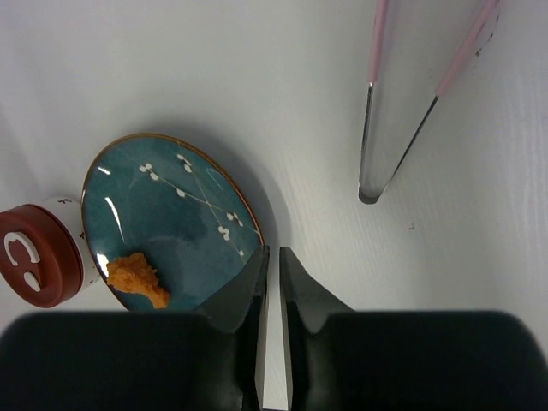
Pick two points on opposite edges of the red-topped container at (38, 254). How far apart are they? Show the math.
Physical size ≈ 11.0 cm
Edges: (30, 204), (58, 305)
Apparent size = √((58 − 30)² + (305 − 204)²) = 105 px
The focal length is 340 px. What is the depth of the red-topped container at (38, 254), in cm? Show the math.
Depth = focal length × physical size ÷ apparent size = 340 × 11.0 ÷ 105 = 35.6 cm
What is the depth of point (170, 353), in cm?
3.2
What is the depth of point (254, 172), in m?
0.28
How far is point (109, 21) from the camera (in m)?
0.29
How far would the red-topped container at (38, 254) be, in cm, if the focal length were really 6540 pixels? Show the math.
Depth = focal length × physical size ÷ apparent size = 6540 × 11.0 ÷ 105 = 685.1 cm
